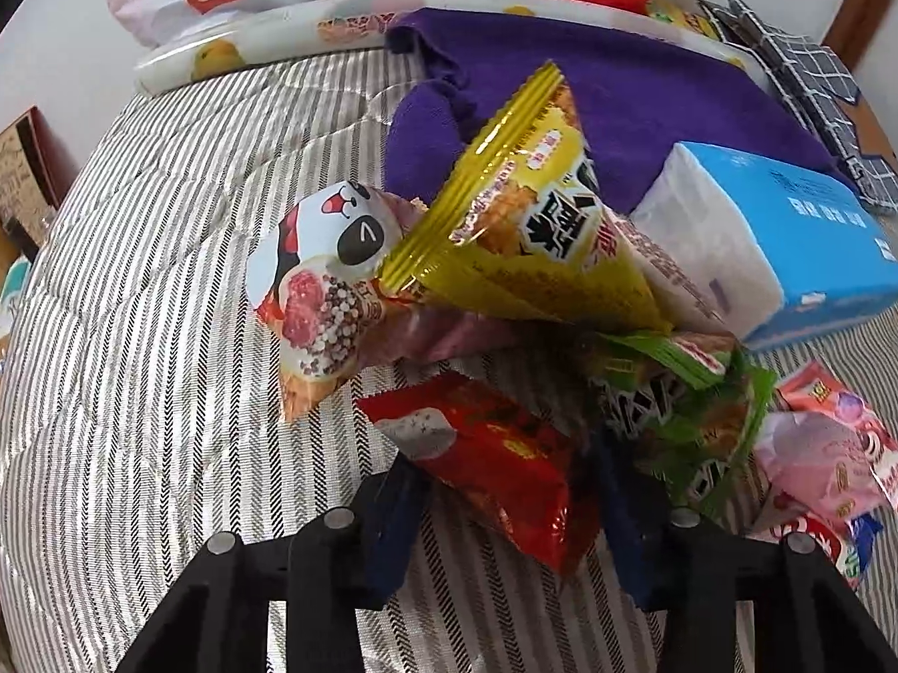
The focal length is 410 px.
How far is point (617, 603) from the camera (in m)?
0.111
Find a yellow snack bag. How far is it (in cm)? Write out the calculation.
Position in the image: (518, 238)
Edge pixels: (388, 290), (600, 199)
Apparent size = √((600 - 388)² + (290 - 199)²) = 231 px
Real size ≈ 6.0 cm
Depth = focal length · real size / apparent size = 410 · 6.0 / 231 = 10.6 cm
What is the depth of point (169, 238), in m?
0.149
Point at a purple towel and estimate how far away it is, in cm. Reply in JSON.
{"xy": [644, 96], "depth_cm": 27.6}
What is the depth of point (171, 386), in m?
0.118
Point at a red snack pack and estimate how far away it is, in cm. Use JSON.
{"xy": [467, 433], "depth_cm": 9.6}
